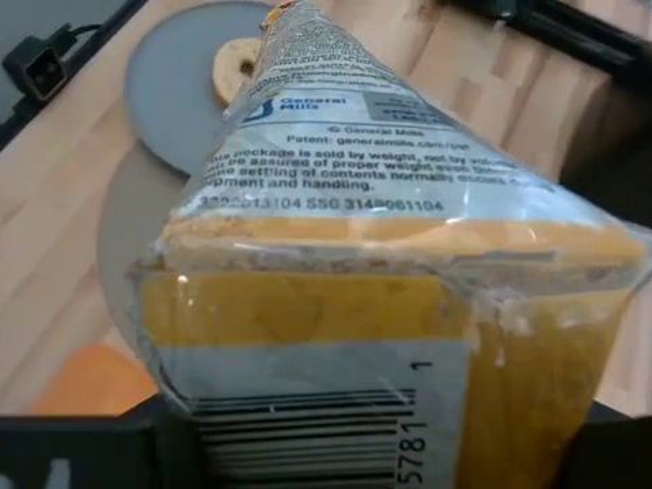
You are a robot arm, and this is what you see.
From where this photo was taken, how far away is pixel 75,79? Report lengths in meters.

~0.479 m

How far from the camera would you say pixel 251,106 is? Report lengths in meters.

~0.082 m

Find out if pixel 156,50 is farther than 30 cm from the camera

Yes

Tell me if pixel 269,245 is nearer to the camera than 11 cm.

Yes

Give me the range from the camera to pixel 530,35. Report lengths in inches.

~25.3 in

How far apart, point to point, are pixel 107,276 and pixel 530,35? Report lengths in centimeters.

~64.5 cm

